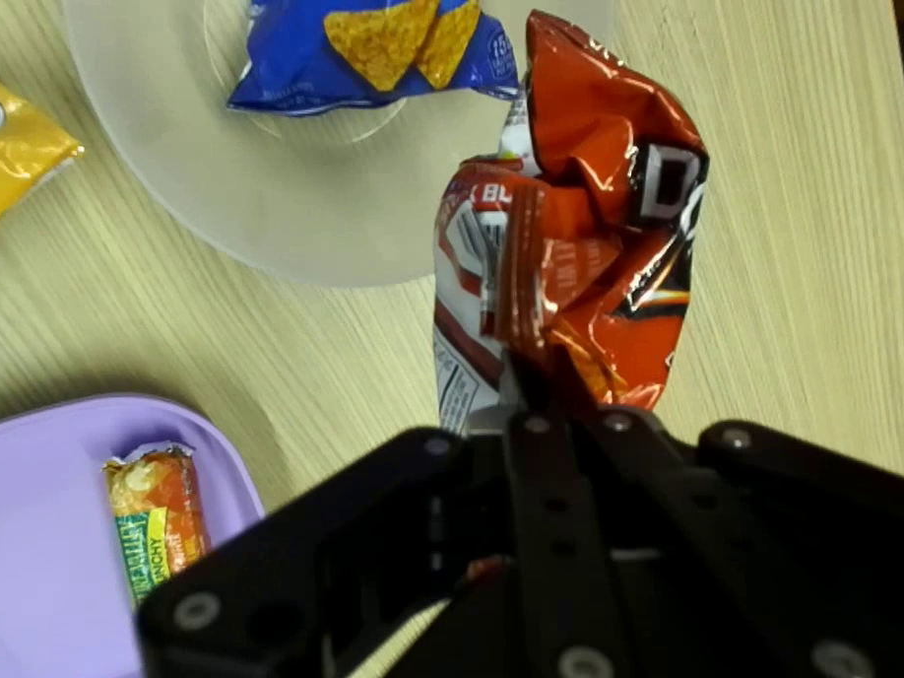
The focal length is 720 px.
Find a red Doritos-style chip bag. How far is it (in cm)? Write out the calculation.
Position in the image: (568, 211)
Opposite edges: (438, 212), (691, 248)
Apparent size = √((691 − 438)² + (248 − 212)²) = 256 px
Physical size ≈ 5.8 cm
Depth = focal length × physical size ÷ apparent size = 720 × 5.8 ÷ 256 = 16.3 cm
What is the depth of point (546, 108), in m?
0.165
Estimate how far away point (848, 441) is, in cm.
54.0
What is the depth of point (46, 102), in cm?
31.0
